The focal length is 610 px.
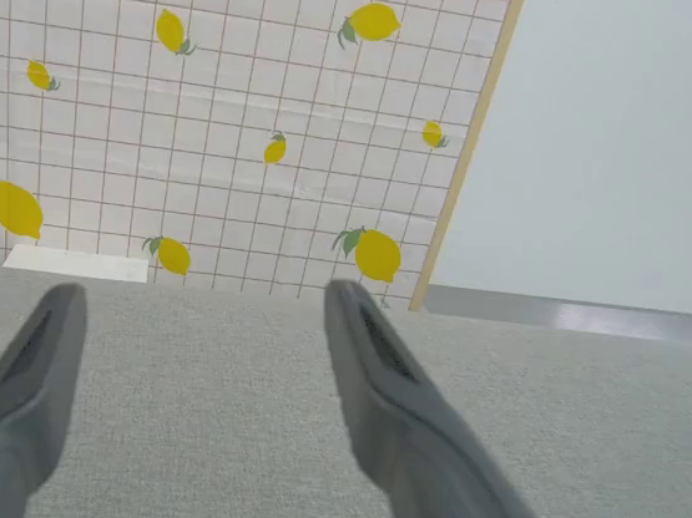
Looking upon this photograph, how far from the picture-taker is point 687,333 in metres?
1.498

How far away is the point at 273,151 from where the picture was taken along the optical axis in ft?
2.988

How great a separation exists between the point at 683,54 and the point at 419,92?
1.839 feet

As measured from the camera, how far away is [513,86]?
1155 mm

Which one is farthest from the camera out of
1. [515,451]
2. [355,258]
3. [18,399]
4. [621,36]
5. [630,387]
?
[621,36]

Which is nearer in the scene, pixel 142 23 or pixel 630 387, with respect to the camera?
pixel 630 387

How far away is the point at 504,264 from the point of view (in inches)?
51.92

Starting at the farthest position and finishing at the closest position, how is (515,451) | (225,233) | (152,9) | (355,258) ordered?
1. (355,258)
2. (225,233)
3. (152,9)
4. (515,451)

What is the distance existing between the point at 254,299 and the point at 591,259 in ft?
3.419

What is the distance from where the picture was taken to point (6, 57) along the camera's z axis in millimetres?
747

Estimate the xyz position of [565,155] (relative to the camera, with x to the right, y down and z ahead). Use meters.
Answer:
(0.385, -0.191, 1.245)

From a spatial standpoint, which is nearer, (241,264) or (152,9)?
(152,9)

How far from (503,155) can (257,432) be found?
0.993 m

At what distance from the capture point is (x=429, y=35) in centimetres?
90.2

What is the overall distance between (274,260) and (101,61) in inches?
15.99

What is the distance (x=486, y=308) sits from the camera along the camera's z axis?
133.6cm

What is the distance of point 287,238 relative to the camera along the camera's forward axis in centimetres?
97.6

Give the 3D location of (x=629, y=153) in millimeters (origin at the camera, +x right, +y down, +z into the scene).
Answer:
(503, -195, 1278)

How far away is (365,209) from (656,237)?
2.254 feet

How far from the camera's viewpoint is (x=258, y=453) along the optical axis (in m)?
0.299

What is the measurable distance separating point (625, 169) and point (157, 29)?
0.916 m

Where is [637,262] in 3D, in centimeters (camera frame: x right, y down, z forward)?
(56.4, 0.5, 139.6)

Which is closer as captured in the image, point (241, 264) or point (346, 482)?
point (346, 482)
